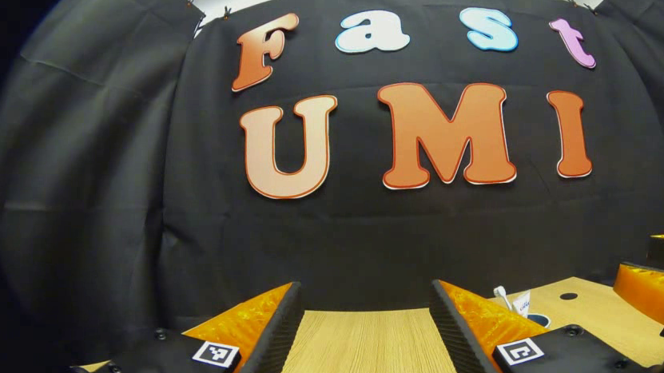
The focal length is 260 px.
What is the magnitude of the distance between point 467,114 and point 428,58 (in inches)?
7.58

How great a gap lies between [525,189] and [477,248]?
0.19m

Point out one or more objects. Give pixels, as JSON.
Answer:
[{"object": "cup", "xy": [533, 317]}]

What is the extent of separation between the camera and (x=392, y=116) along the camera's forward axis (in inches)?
21.52

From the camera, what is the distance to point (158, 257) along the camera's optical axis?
2.164 feet

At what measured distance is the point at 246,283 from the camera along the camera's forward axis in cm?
63.0

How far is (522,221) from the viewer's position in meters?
0.45

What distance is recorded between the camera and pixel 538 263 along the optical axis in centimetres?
43.1

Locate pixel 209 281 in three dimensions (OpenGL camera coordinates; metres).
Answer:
(-0.378, -0.319, -0.660)

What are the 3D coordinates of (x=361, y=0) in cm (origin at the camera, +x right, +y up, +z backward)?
(6.6, 66.8, -60.0)

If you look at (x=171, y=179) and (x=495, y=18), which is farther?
(x=171, y=179)

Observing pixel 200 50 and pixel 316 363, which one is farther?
pixel 200 50

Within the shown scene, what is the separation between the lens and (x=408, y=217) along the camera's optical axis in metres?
0.53

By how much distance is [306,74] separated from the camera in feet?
2.03

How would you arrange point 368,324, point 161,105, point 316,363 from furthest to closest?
point 161,105 > point 368,324 > point 316,363

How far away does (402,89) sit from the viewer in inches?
21.48

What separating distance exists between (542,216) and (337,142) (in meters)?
0.53

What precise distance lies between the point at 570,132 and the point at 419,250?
526mm
